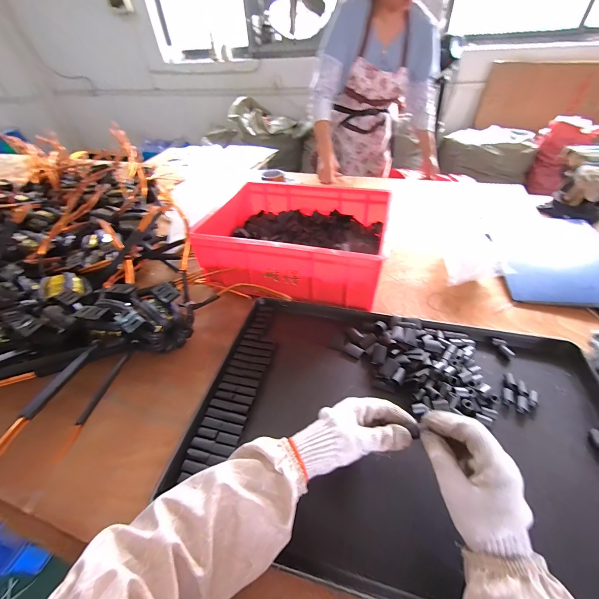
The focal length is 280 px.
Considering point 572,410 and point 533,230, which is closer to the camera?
point 572,410

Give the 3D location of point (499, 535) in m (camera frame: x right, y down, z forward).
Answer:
(0.176, 0.208, 0.243)

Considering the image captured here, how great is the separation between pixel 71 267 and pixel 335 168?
2.911 feet

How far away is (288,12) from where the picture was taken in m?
2.029

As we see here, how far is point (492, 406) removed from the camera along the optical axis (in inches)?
16.66

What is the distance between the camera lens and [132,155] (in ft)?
3.211

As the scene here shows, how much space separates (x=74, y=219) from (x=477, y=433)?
3.378ft

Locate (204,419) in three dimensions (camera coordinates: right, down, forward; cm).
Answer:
(-14.5, 18.4, 42.2)

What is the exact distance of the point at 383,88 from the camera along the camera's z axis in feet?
3.465

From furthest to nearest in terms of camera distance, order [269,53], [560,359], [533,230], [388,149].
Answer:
[269,53], [388,149], [533,230], [560,359]

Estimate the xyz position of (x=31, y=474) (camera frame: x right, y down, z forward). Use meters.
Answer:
(-0.366, 0.239, 0.377)

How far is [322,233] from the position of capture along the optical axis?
69.4 centimetres

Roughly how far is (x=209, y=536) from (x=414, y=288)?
0.566 meters

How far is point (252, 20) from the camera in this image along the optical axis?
6.866 ft

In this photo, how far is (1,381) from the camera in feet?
1.455

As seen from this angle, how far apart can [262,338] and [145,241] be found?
46.5 centimetres

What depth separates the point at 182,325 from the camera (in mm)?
508

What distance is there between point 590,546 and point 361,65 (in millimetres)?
1358

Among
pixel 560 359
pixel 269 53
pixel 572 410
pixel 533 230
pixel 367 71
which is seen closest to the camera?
pixel 572 410

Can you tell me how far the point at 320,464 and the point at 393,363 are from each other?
219mm

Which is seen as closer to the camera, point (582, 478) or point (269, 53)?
point (582, 478)

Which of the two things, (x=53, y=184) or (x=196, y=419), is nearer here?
(x=196, y=419)

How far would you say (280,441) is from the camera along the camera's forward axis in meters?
0.334
